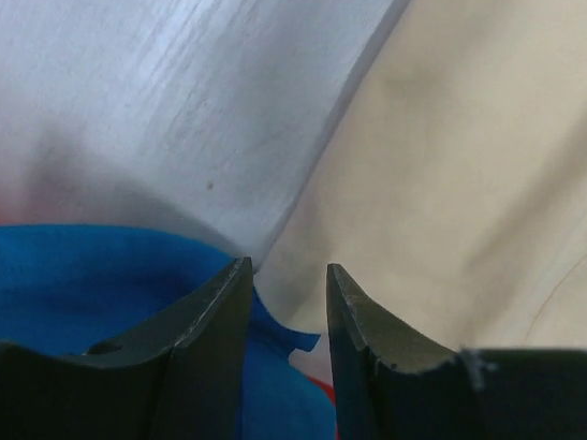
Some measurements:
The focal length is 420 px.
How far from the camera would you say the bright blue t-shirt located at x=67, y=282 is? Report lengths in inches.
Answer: Its depth is about 5.4 inches.
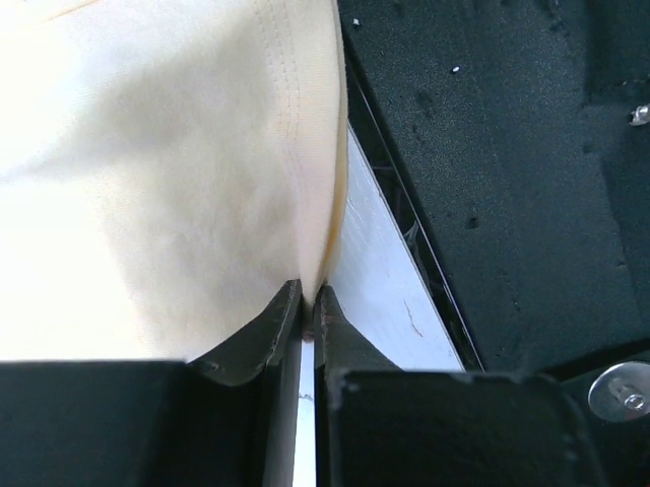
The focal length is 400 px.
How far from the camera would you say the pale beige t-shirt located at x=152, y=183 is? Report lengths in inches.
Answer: Its depth is about 5.4 inches.
